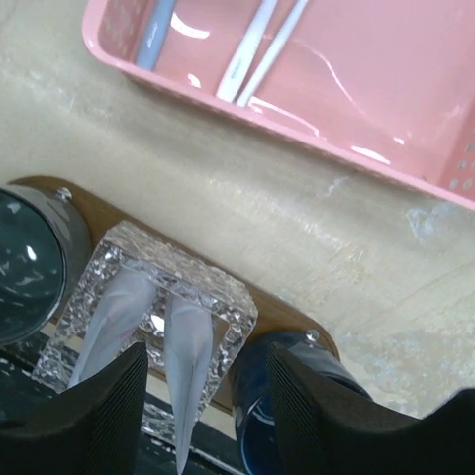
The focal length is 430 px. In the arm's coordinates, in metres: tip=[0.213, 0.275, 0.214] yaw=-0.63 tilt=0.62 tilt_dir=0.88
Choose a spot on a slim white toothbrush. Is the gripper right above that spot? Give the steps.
Slim white toothbrush: pixel (286, 29)
Where the gripper would land: (199, 281)
Error right in the image ≈ 0.067 m
Error up in the image ≈ 0.174 m
Image right, in the arm's axes = (cos(yaw), sin(yaw)) = (cos(-0.63), sin(-0.63)) = (0.808, -0.589)
Image up, in the arm's axes = (-sin(yaw), cos(yaw)) = (0.589, 0.808)
Move = error right × image right + error up × image up = 0.067 × (0.808, -0.589) + 0.174 × (0.589, 0.808) = (0.157, 0.101) m
Goal = tip + move = (0.213, 0.275) + (0.157, 0.101) = (0.370, 0.376) m
Length of the move = √(0.157² + 0.101²) = 0.187 m
Lined up (within 0.02 m)? 0.187 ≥ 0.02, so no
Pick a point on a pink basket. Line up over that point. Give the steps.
Pink basket: pixel (391, 89)
Where the gripper would land: (199, 281)
Error right in the image ≈ 0.155 m
Error up in the image ≈ 0.134 m
Image right, in the arm's axes = (cos(yaw), sin(yaw)) = (cos(-0.63), sin(-0.63)) = (0.808, -0.589)
Image up, in the arm's axes = (-sin(yaw), cos(yaw)) = (0.589, 0.808)
Move = error right × image right + error up × image up = 0.155 × (0.808, -0.589) + 0.134 × (0.589, 0.808) = (0.204, 0.017) m
Goal = tip + move = (0.213, 0.275) + (0.204, 0.017) = (0.417, 0.292) m
Length of the move = √(0.204² + 0.017²) = 0.205 m
Lined up already (within 0.02 m)? 0.205 ≥ 0.02, so no
